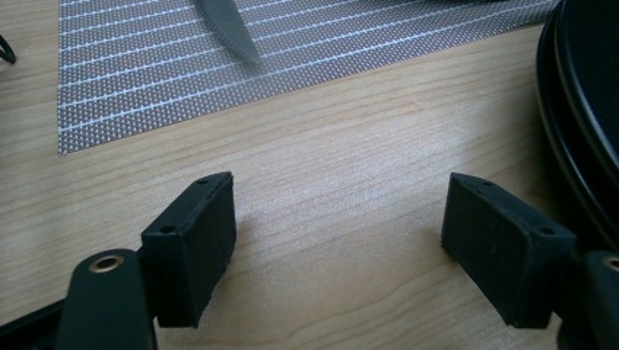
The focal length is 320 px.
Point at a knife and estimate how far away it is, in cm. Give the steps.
Position in the image: (240, 43)
Endpoints: (216, 37), (244, 23)
Span in the image = sqrt((244 - 216)**2 + (37 - 23)**2) = 31 px
Physical span ~ 1.5 cm
Distance from the camera = focal length * physical span / span in the image = 320 * 1.5 / 31 = 15.5 cm
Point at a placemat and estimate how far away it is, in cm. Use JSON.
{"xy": [151, 75], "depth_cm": 13.9}
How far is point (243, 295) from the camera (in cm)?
9.5
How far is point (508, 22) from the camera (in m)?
0.160
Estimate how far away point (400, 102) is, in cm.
13.3
